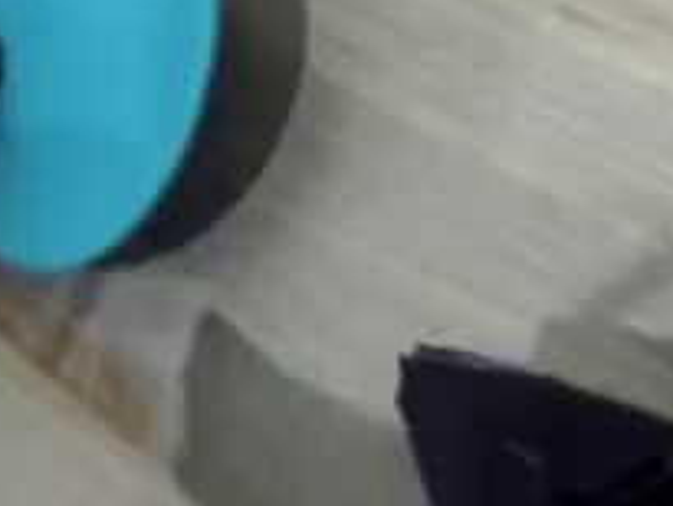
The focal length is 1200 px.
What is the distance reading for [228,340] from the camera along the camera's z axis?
301 mm

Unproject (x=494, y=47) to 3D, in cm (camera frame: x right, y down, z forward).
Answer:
(3.4, -4.5, 27.9)

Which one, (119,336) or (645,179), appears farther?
(119,336)

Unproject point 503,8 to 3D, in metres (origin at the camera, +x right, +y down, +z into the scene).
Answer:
(0.036, -0.054, 0.278)

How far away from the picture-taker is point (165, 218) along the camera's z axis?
309mm

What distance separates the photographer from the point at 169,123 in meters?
0.275

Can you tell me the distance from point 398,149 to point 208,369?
0.237 ft

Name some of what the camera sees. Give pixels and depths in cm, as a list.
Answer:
- plate (90, 34): 29.8 cm

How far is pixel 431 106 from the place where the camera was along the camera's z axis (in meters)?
0.284

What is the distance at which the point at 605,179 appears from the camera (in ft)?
0.885

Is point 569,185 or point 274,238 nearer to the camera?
point 569,185

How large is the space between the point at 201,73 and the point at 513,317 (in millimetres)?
87

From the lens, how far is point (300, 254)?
0.294 meters

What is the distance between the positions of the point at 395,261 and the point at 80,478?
10.5 centimetres

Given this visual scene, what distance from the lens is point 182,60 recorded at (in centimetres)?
27.6

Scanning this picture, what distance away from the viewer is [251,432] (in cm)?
29.8

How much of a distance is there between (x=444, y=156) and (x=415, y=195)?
1.1cm
